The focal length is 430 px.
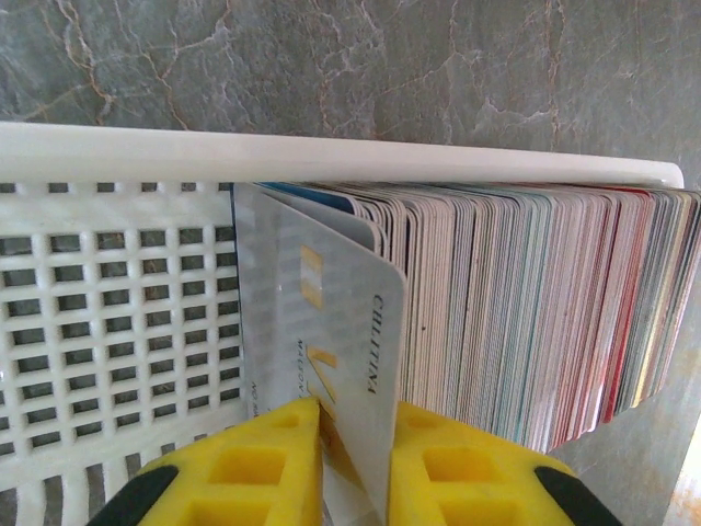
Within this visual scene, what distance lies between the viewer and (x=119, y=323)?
0.112 metres

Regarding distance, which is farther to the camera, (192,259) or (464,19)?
(464,19)

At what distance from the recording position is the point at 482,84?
0.157 m

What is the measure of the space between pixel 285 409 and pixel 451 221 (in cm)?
5.0

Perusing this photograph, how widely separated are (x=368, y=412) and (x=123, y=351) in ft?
0.251

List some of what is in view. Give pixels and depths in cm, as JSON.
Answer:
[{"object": "credit card", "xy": [329, 318], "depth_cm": 8.0}]

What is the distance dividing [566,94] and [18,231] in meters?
0.200

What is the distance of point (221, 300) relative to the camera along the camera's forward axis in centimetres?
12.2

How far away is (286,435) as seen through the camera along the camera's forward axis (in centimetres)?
7.4

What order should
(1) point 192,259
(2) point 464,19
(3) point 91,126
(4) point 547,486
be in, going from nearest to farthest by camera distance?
1. (4) point 547,486
2. (3) point 91,126
3. (1) point 192,259
4. (2) point 464,19

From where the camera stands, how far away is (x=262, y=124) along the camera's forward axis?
120mm

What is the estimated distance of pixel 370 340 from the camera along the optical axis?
7.0 centimetres

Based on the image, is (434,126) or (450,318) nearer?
(450,318)

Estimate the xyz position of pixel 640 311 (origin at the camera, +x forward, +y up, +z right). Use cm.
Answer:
(14.5, -1.8, 9.7)

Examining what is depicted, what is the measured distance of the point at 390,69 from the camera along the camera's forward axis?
5.35 inches

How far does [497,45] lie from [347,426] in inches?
5.68

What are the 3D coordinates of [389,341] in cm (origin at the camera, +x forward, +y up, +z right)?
(6.6, -1.3, 0.5)

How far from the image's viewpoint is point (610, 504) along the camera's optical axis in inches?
13.72
